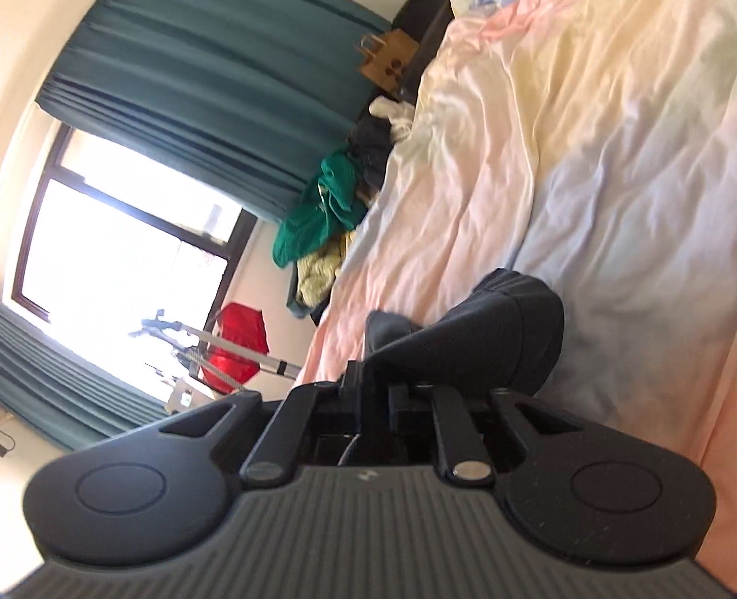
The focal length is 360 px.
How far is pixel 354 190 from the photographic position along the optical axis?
133.2 centimetres

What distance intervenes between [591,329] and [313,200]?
1.540m

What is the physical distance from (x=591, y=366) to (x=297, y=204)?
63.76 inches

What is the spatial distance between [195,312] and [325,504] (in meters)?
2.122

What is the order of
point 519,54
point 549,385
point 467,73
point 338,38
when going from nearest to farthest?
point 549,385
point 519,54
point 467,73
point 338,38

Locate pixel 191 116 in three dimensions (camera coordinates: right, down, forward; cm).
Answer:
(-87.5, -89.0, 143.3)

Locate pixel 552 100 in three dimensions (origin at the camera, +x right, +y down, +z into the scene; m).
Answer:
(0.215, -0.229, 0.327)

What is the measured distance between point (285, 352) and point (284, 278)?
39.4 cm

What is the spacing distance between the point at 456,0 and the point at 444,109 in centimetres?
51.2

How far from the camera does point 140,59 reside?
1.265 metres

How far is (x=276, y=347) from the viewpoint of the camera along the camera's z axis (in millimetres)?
1848

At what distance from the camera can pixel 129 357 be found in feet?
6.086

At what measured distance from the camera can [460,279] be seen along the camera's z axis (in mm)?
388

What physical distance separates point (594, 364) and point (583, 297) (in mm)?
52

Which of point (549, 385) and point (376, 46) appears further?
point (376, 46)

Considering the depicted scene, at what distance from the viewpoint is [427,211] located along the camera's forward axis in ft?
1.702

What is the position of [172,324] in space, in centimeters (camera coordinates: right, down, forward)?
(-69.2, 9.5, 112.2)

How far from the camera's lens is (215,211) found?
1.770m

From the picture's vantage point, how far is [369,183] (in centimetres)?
129.2

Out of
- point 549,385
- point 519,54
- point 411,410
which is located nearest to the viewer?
point 411,410

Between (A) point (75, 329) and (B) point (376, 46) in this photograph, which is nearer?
(B) point (376, 46)

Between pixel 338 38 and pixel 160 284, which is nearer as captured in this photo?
pixel 338 38

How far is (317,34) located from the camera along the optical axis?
1511 millimetres
